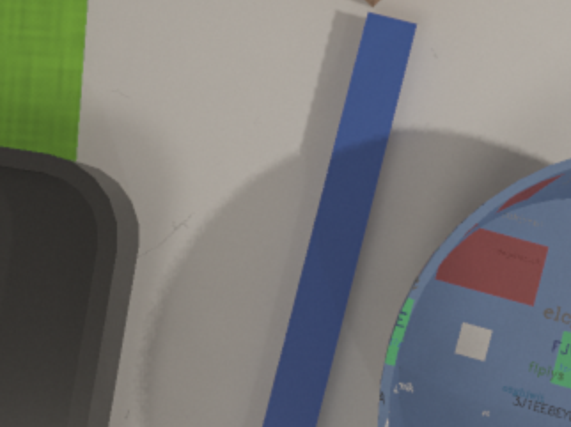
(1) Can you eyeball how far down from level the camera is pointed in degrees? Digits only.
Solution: 88
